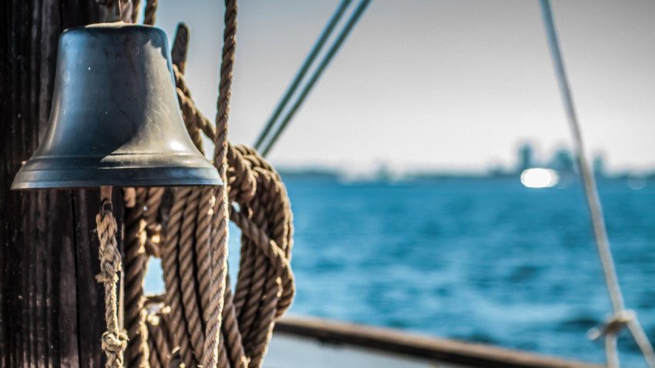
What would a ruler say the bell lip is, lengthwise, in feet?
0.8
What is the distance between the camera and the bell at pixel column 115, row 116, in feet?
4.2
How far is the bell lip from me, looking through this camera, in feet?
4.0
